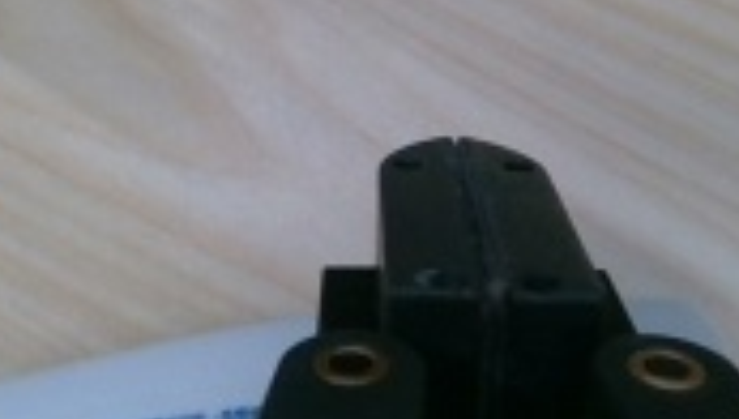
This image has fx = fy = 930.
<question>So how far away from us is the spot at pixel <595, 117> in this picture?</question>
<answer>It's roughly 151 mm from the lens.</answer>
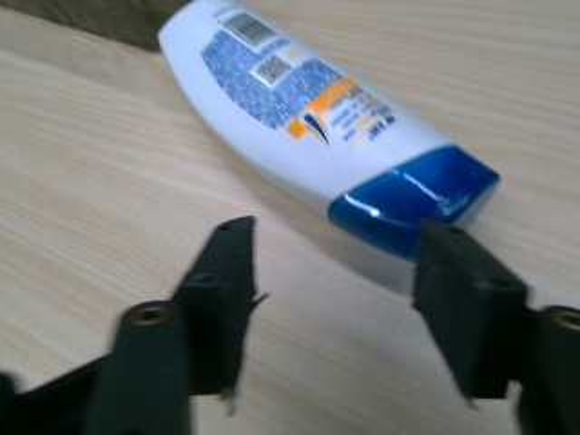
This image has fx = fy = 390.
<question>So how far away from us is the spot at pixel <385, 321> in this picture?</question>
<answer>It's roughly 145 mm from the lens.</answer>
